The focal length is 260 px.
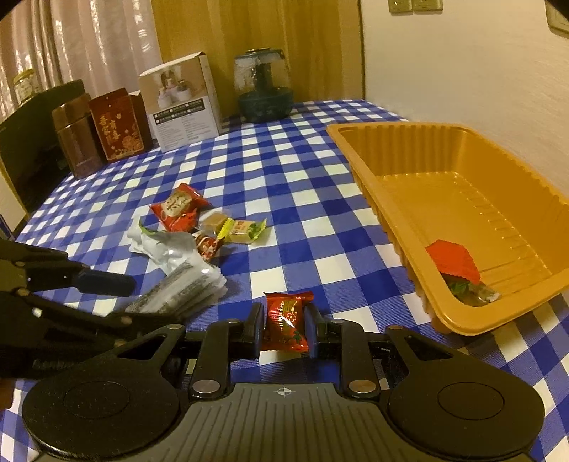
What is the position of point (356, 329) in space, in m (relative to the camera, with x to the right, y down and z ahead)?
(0.026, 0.029, 0.088)

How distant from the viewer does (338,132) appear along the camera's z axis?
0.872 feet

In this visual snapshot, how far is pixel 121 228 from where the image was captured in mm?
306

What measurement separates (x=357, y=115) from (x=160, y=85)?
41.2 cm

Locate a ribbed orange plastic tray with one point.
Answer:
(376,177)

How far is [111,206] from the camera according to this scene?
35.6 cm

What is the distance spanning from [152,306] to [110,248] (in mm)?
161

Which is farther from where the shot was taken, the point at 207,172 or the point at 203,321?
the point at 207,172

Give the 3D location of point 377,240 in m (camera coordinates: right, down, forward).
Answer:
(0.085, -0.005, 0.227)

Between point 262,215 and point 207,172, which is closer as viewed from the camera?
point 262,215

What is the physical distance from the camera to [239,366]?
0.519 ft

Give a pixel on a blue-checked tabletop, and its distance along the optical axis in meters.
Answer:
(284,170), 0.349 meters

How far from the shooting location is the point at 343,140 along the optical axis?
0.810ft

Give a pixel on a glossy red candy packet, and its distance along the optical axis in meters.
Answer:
(286, 320), 0.132 meters

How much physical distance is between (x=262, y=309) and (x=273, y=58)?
513 millimetres

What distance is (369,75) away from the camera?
56.9cm

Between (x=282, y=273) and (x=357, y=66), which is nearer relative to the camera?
(x=282, y=273)

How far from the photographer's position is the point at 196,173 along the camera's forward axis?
1.275 ft

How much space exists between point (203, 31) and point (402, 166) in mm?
537

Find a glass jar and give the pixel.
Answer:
(263, 85)

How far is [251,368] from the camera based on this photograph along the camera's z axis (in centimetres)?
15.7
